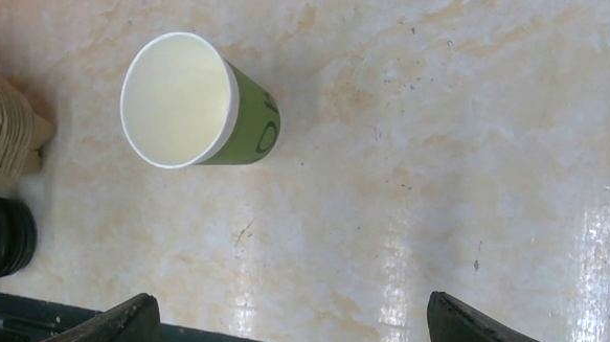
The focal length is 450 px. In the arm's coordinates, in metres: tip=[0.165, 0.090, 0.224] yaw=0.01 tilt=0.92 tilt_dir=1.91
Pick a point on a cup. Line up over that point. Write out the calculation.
Cup: at (198, 113)
Where the gripper would land: (406, 260)
Offset right in the picture ~ -0.146 m
Offset up in the picture ~ 0.111 m
Picture right, in the arm's axes = (cos(yaw), sin(yaw)) = (cos(0.01), sin(0.01)) = (1.000, 0.010)
Picture up, in the arm's axes = (-sin(yaw), cos(yaw)) = (-0.010, 1.000)
Move = offset right * picture right + offset up * picture up = -0.146 * (1.000, 0.010) + 0.111 * (-0.010, 1.000) = (-0.147, 0.110) m
New position = tip + move = (0.165, 0.090) + (-0.147, 0.110) = (0.018, 0.200) m
Distance to move = sqrt((-0.147)**2 + 0.110**2) = 0.184 m
Lined up before moving (within 0.02 m)? 0.184 >= 0.02, so no
